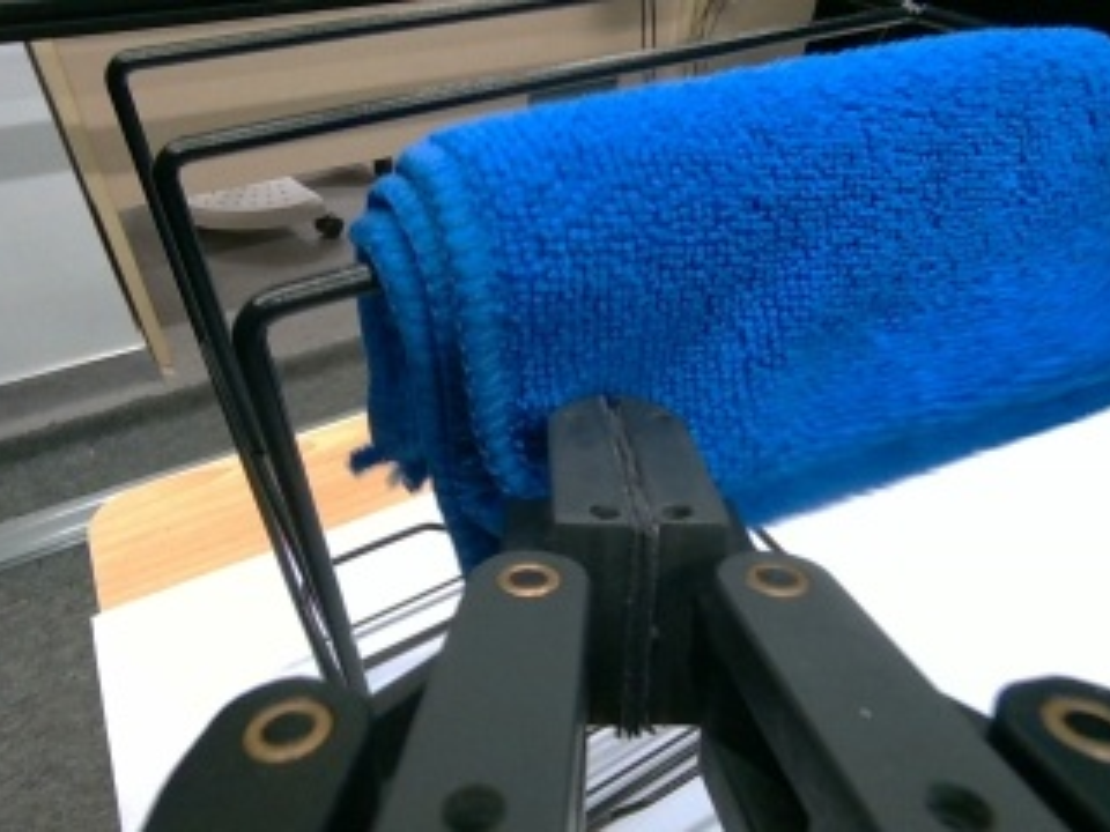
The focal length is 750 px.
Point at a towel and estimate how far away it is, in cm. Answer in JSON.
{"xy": [844, 251], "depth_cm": 12.2}
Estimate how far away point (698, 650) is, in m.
0.078
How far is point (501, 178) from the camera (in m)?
0.091
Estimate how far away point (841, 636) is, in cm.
6.0
